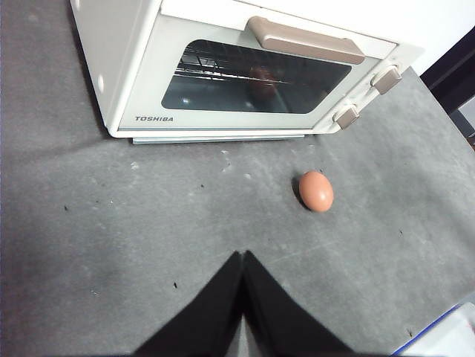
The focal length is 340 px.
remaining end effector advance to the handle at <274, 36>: 0.19 metres.
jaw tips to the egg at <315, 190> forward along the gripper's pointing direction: 0.32 metres.
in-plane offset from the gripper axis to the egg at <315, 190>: 0.10 metres right and 0.10 metres down.
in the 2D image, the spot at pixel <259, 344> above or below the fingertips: Below.
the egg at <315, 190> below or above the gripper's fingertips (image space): Above.
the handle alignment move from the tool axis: 0.02 metres right and 0.08 metres up.
